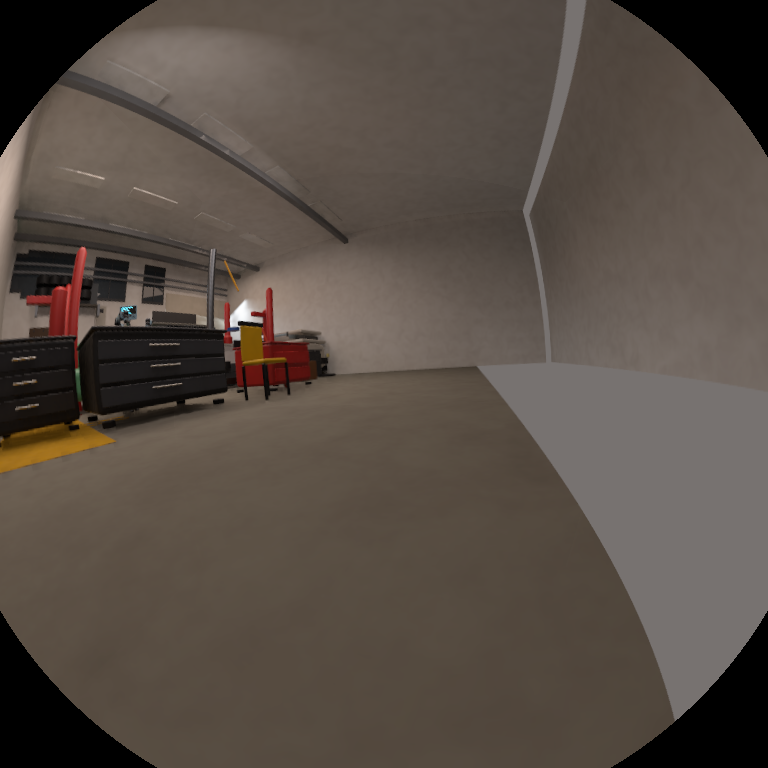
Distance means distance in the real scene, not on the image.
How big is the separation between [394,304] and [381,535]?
9475 mm

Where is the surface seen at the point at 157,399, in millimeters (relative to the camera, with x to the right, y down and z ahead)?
(-2369, 162, 2109)

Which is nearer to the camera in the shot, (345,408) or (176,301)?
(345,408)

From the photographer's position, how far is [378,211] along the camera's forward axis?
807.2cm

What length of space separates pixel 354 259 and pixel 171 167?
24.308 ft

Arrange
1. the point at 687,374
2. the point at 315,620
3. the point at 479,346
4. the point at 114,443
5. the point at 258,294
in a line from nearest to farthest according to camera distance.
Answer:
the point at 315,620
the point at 114,443
the point at 687,374
the point at 479,346
the point at 258,294

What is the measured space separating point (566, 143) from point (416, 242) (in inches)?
250.45

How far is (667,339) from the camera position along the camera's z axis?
2220 millimetres

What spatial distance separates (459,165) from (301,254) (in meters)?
7.539

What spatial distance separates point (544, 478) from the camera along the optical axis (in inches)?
26.30

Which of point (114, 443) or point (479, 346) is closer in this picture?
point (114, 443)

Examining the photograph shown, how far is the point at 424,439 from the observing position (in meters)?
1.217

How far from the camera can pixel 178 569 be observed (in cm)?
33.8

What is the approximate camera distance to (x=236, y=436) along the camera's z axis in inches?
56.95

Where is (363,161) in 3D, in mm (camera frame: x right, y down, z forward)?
(-532, -5771, 5287)

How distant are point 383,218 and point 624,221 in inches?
314.92

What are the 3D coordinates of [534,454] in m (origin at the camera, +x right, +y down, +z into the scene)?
(0.554, 0.259, 0.860)

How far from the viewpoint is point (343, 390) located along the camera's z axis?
3.830m

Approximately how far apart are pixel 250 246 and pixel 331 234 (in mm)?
3472

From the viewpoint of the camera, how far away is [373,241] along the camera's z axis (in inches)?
369.96

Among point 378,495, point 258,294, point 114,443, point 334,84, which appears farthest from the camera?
point 258,294

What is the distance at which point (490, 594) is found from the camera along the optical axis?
0.312m

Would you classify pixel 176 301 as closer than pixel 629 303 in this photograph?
No
